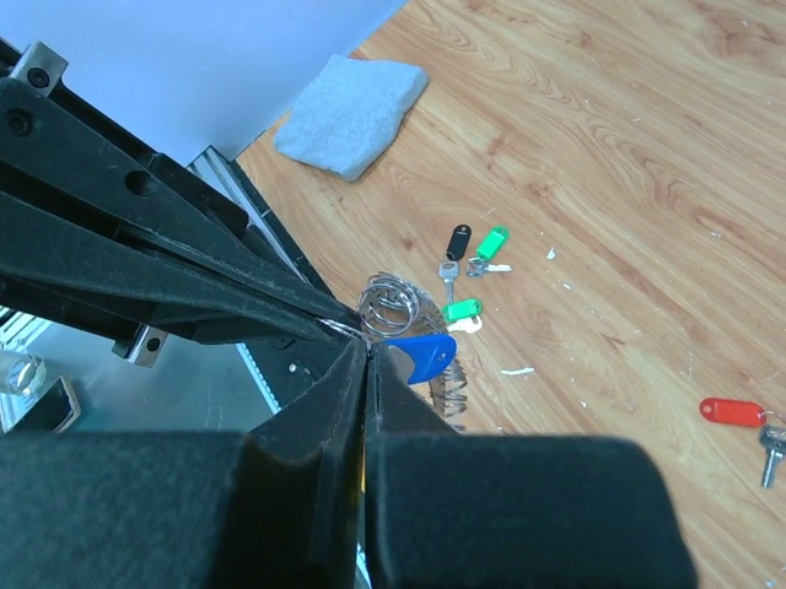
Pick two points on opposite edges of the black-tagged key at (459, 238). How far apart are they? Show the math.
Physical size ≈ 4.8 cm
Edges: (452, 261), (464, 225)
Size in pixels = √((464 - 452)² + (261 - 225)²) = 38 px
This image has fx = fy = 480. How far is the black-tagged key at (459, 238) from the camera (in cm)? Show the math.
Depth = focal length × physical size / size in pixels = 480 × 4.8 / 38 = 60.6 cm
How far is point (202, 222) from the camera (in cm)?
15.0
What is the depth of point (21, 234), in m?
0.13
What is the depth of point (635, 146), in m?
0.54
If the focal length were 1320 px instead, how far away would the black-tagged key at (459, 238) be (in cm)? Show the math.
Depth = focal length × physical size / size in pixels = 1320 × 4.8 / 38 = 166.7 cm
